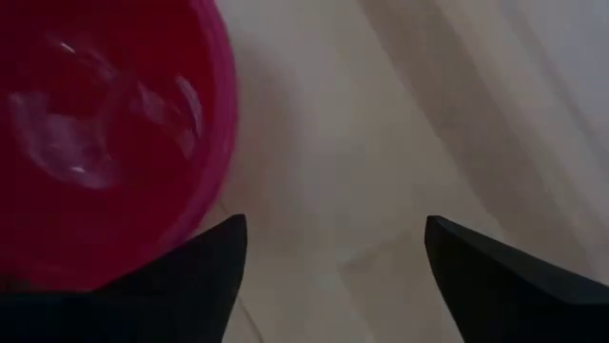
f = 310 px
Do you know how far the fingertips are from the bowl at x=95, y=143? Tell me briefly.
approx 108 mm
